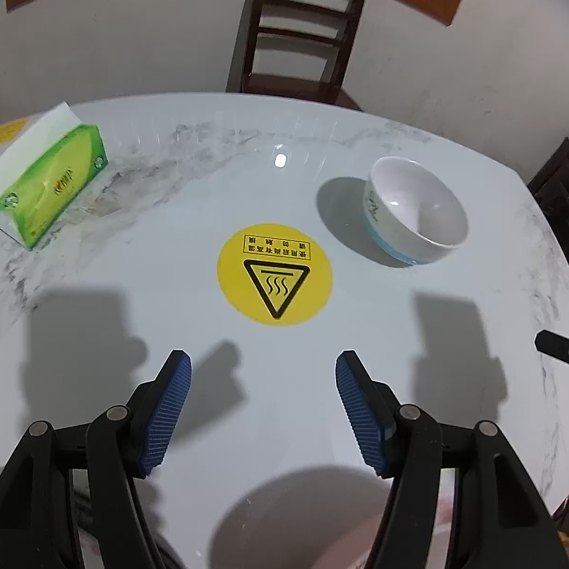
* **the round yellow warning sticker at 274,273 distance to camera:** 23.8 cm.
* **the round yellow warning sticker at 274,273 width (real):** 9.7 cm.
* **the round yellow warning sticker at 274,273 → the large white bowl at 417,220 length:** 18.5 cm.
